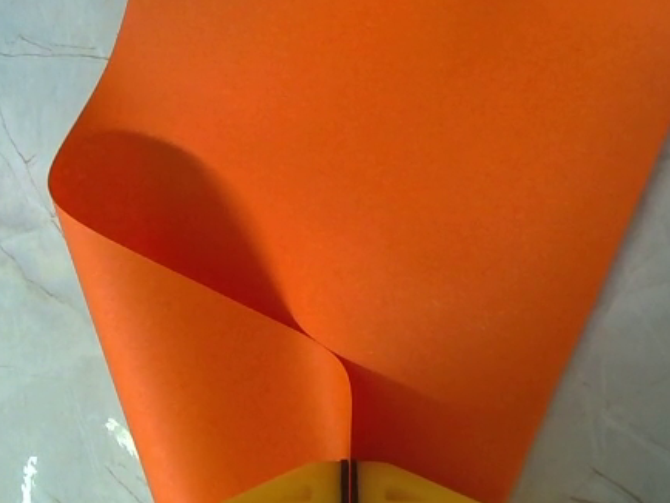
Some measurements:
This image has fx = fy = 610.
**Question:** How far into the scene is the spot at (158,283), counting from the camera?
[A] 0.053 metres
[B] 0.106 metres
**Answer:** [B]

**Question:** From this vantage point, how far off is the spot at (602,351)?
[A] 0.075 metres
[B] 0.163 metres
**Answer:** [A]

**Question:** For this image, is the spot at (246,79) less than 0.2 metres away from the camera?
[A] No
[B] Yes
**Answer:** [B]

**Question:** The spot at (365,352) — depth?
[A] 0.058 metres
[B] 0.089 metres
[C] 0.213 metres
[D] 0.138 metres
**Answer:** [B]

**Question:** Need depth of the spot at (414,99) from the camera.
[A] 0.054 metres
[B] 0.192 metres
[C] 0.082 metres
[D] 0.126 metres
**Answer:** [C]

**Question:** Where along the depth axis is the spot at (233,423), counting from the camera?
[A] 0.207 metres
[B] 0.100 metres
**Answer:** [B]

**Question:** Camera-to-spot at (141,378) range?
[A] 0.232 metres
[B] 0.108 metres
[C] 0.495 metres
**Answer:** [B]

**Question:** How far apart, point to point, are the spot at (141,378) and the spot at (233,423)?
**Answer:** 0.021 metres

